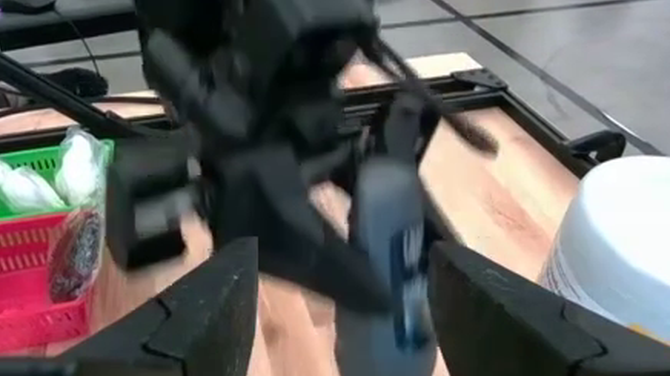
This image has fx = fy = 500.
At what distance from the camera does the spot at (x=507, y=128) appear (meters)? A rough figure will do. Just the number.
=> 0.70
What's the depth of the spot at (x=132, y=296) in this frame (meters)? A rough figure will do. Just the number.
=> 0.45
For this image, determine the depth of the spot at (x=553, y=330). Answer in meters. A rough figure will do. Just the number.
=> 0.07
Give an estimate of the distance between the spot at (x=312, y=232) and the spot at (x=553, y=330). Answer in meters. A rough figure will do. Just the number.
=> 0.13
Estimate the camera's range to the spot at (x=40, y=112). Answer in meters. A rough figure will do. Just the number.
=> 0.67
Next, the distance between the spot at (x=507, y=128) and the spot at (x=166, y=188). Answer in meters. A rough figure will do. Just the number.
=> 0.60
